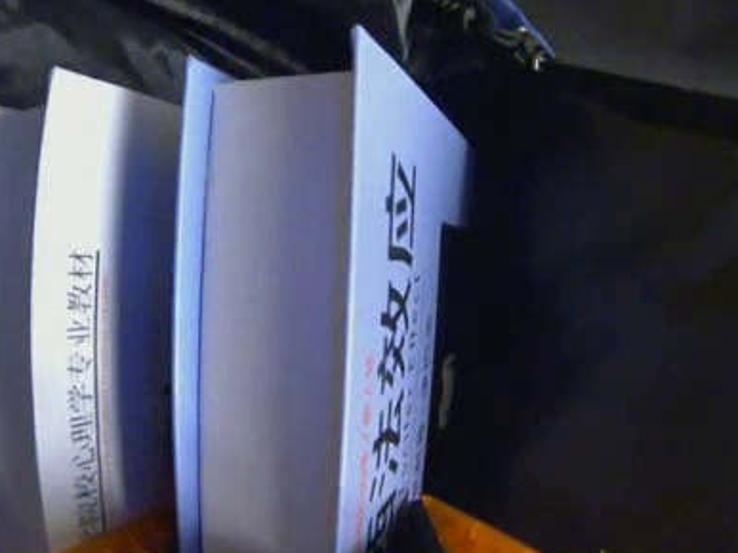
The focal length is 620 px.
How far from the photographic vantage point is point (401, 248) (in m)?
0.10

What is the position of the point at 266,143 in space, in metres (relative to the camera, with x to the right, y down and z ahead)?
(-0.015, -0.022, 0.086)

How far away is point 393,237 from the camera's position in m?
0.10

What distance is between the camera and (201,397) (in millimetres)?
93

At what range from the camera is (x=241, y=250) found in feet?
0.29

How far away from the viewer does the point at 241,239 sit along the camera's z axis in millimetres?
88

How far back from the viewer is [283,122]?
84mm

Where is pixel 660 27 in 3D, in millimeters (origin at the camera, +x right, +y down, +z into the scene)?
(269, -251, 459)

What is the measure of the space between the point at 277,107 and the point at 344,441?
0.06 meters

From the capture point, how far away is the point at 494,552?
0.355 ft

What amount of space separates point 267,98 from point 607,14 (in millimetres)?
504

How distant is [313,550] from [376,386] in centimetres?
3.3

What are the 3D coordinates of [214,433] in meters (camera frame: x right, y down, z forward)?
(-0.025, 0.029, 0.092)

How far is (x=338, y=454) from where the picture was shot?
8.6 cm

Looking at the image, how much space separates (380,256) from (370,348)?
0.02m

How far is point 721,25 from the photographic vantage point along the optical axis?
0.42 meters
